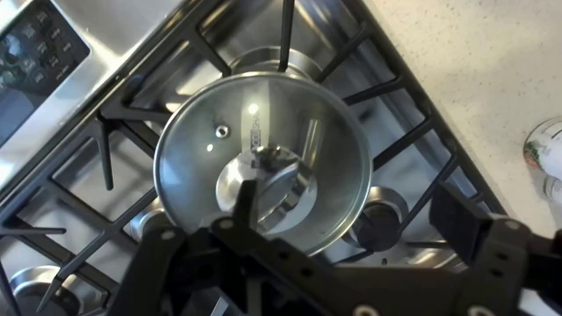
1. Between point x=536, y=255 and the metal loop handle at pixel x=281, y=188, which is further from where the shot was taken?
metal loop handle at pixel x=281, y=188
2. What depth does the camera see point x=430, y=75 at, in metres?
0.380
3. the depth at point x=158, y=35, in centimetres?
30.9
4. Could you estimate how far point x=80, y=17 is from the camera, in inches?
12.6
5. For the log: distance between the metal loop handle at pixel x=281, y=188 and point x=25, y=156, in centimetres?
32.3
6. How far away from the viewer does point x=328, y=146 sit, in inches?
9.8
